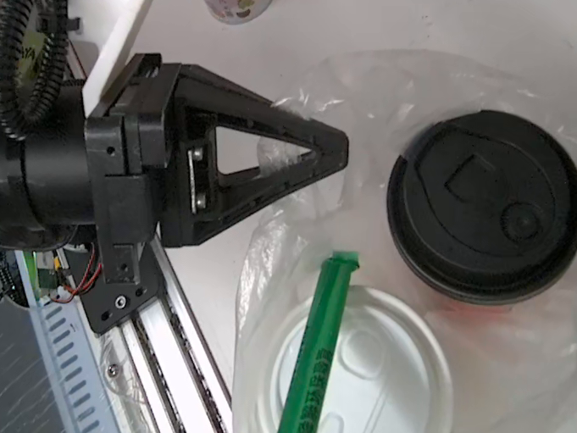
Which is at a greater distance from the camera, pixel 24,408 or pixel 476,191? Pixel 24,408.
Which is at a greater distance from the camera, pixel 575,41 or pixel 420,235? Pixel 575,41.
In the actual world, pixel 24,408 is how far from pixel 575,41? 539 mm.
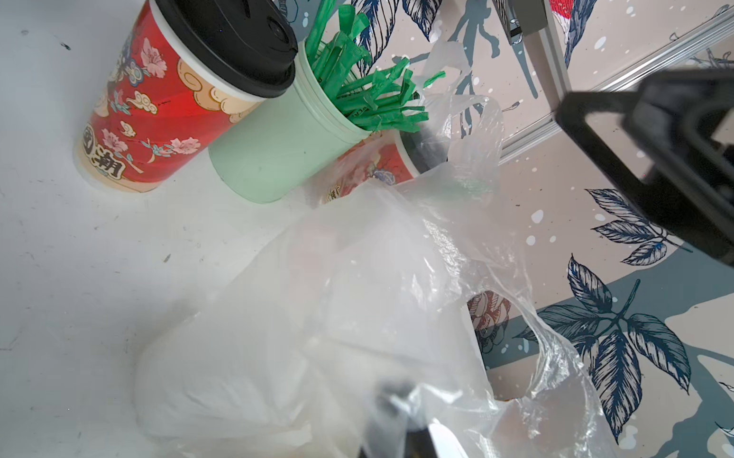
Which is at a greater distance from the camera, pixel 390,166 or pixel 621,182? Pixel 390,166.
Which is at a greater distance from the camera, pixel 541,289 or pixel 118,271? Pixel 541,289.
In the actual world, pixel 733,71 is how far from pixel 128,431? 337 mm.
